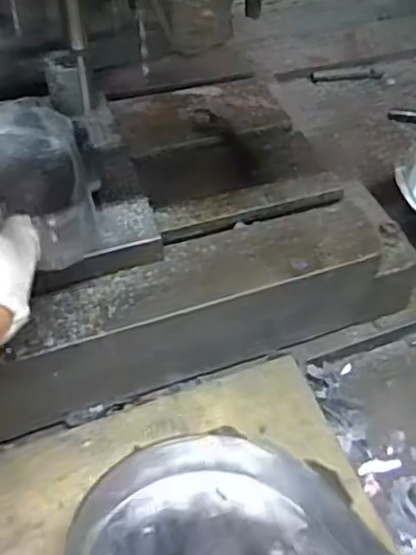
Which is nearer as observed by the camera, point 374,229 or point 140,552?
point 140,552

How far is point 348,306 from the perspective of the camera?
54.1cm

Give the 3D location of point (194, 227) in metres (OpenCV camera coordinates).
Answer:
(-0.010, -0.044, 0.531)

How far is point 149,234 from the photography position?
1.578 feet

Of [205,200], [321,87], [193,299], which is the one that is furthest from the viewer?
[321,87]

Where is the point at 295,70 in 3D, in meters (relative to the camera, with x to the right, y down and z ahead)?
(0.120, -0.287, 0.841)

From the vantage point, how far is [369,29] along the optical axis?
3.095ft

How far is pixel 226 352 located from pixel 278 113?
258 mm

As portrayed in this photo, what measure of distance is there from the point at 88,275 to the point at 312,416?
0.625 ft

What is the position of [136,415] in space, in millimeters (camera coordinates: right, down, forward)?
(-48, 91, 489)

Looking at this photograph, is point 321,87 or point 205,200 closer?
point 205,200

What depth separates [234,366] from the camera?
522 millimetres

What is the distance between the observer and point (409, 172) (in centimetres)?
61.1

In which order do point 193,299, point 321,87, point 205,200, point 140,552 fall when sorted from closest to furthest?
point 140,552, point 193,299, point 205,200, point 321,87

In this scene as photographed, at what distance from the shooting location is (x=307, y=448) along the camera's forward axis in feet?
1.534

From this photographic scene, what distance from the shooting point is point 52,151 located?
0.543 meters

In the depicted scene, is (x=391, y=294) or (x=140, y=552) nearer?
(x=140, y=552)

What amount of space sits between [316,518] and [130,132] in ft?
1.214

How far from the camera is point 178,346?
49.2 centimetres

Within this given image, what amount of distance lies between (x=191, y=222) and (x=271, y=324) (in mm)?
104

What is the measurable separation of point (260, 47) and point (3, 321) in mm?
643

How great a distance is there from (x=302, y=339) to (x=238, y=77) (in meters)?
0.315

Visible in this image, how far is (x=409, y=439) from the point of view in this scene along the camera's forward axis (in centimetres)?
51.7
